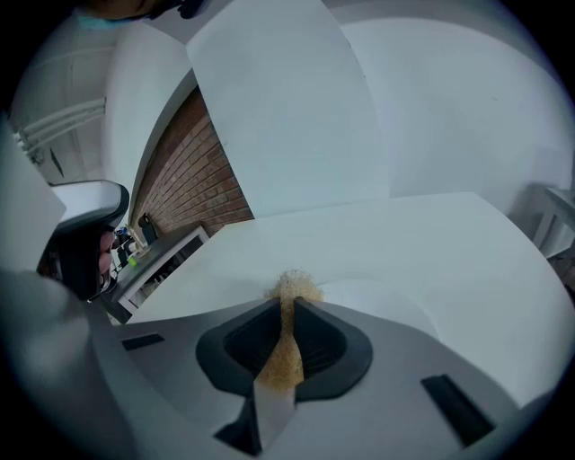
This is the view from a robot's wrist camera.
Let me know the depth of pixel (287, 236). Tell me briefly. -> 11.4 inches or so.
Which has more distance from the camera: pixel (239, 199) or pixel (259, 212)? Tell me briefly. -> Pixel (239, 199), it's more distant.
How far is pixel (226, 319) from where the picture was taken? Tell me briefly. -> 2.5 inches, roughly.
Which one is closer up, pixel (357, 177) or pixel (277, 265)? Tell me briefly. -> Pixel (277, 265), by the look of it.
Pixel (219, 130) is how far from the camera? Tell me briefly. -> 12.5 inches.
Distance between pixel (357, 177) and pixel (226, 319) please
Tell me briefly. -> My estimate is 12.8 inches.
